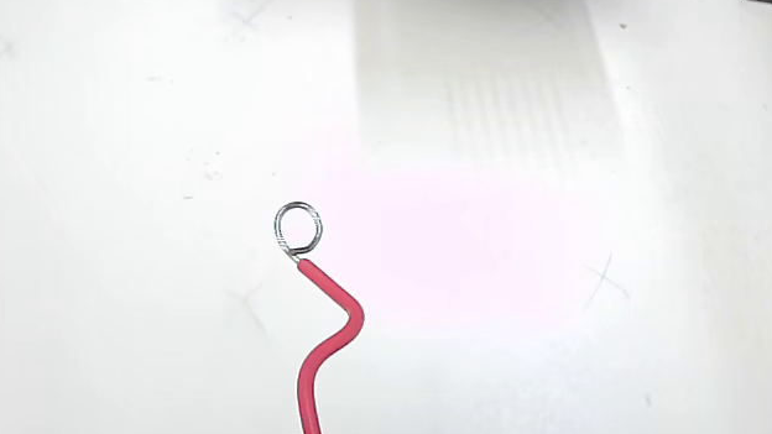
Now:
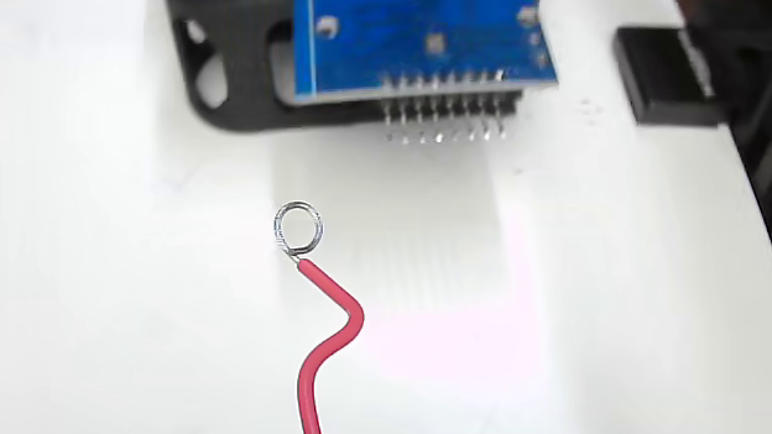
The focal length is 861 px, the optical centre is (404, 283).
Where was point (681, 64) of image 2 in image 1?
out of view
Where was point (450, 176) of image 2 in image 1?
[551, 21]
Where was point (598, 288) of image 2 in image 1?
[710, 149]
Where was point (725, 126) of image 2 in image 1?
out of view
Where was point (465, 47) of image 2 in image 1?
out of view
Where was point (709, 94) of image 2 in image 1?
out of view
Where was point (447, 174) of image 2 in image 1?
[547, 19]
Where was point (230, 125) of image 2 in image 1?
out of view
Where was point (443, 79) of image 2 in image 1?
out of view
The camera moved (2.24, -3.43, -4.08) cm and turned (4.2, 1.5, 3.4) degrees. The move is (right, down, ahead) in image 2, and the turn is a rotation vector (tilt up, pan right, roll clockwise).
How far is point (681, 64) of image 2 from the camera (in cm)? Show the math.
Same point in image 1: out of view, so can't triangulate
Depth ≈ 36.1 cm
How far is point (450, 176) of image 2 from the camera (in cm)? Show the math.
Same point in image 1: (551, 21)
Lens distortion: too large to triangulate
Depth ≈ 34.7 cm
